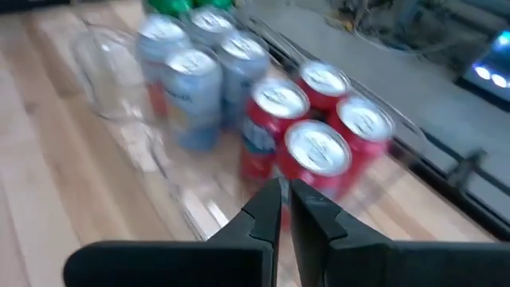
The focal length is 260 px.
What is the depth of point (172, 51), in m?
0.303
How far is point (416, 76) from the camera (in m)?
2.266
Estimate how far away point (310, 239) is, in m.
0.070
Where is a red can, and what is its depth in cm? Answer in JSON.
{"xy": [279, 104], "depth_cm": 25.5}
